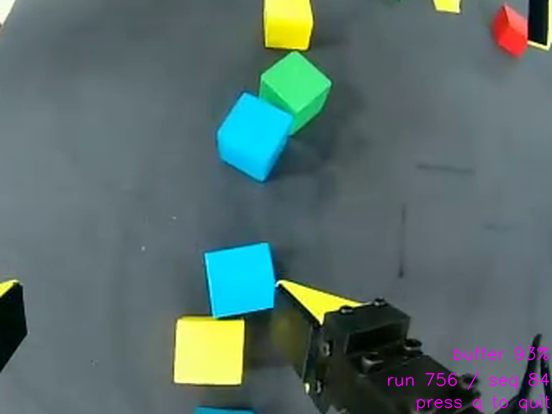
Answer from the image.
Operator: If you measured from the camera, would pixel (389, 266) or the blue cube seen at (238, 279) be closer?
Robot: The blue cube seen at (238, 279)
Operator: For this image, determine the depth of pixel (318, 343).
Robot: 83 mm
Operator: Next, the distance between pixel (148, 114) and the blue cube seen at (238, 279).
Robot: 118 mm
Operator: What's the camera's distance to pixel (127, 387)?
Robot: 157 mm
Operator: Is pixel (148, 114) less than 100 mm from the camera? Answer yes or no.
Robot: No
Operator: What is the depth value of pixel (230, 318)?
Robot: 156 mm
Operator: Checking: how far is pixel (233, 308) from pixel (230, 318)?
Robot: 12 mm
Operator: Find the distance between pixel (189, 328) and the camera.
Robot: 142 mm
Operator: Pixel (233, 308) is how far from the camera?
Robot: 147 mm
